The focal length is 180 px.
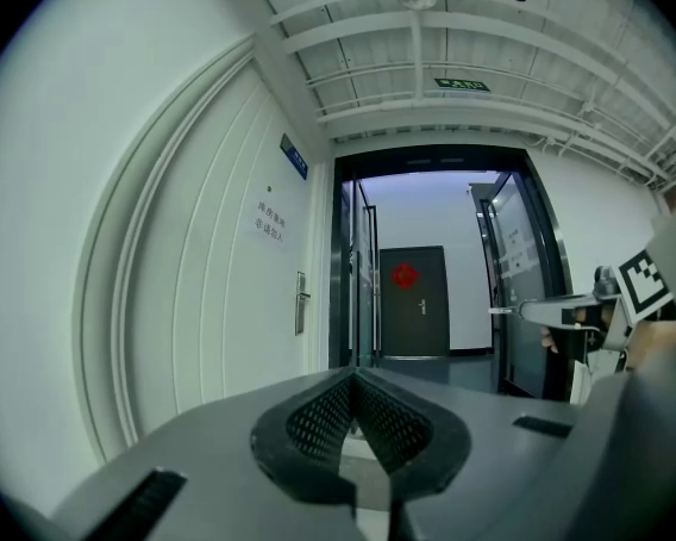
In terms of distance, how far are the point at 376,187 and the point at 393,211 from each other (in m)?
0.87

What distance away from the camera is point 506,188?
1352 mm

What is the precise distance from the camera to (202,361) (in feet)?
1.37

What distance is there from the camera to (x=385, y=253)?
13.158ft

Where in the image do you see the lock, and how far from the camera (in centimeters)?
(302, 304), 99.4 centimeters

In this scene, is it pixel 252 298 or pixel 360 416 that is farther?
pixel 252 298

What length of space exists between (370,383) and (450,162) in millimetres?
2070

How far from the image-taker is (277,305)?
796 millimetres

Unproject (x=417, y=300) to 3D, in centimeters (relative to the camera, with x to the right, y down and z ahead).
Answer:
(165.9, 63.8, 352.7)

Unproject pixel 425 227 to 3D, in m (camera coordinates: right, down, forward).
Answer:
(2.027, -1.030, 3.854)

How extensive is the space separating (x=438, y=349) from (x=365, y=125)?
12.739 feet

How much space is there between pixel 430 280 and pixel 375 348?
7.415 ft

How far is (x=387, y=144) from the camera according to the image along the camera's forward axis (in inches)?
60.50

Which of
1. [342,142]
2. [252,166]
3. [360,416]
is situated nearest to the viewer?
[360,416]

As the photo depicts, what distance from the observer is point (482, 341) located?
2900mm

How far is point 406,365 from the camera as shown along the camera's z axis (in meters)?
3.02

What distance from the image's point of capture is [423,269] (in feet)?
11.96

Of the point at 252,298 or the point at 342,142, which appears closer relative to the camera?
the point at 252,298
